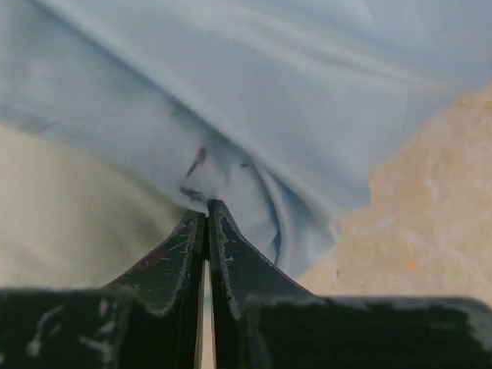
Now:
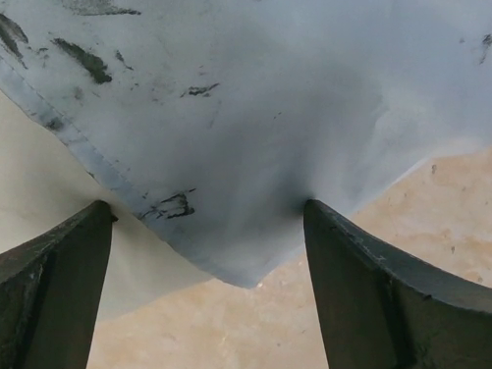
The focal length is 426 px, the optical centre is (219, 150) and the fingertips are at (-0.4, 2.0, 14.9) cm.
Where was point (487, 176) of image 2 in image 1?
[378, 273]
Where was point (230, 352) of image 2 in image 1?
out of view
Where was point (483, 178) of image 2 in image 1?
[375, 275]
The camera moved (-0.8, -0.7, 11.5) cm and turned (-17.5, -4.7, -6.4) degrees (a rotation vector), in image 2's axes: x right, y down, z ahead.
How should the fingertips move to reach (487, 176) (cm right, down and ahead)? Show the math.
Same point in image 1: (378, 273)
Lens distortion: small
Corrected for the turn = (378, 273) rotated by (17.5, 4.7, 6.4) degrees = (403, 160)
Parallax in x = 403 - 487 = -84 px
Pixels from centre = 403 - 219 = 184 px
Depth = (focal length × move right - pixels from centre × move ahead) / parallax = (426 × (-0.8) - 184 × 11.5) / (-84) = (-340.8 - 2116) / (-84) = -2456.8 / (-84) = 29.2 cm
Right of the camera ≈ 18.6 cm
Down from the camera ≈ 1.8 cm
Offset = (right, down, depth) - fingertips = (18.6, 1.8, 29.2) - (-0.4, 2.0, 14.9) = (19.0, -0.2, 14.3) cm
Between the fingers? no
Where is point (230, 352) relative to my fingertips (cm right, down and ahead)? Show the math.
Same point in image 1: out of view, so can't triangulate
Estimated depth ≈ 27.3 cm
Right of the camera = (x - centre x) × depth / focal length = (230 - 219) × 27.3 / 426 = 0.7 cm
Down from the camera = (y - centre y) × depth / focal length = (352 - 150) × 27.3 / 426 = 12.9 cm
Offset = (right, down, depth) - fingertips = (0.7, 12.9, 27.3) - (-0.4, 2.0, 14.9) = (1.1, 10.9, 12.4) cm
Between the fingers? no
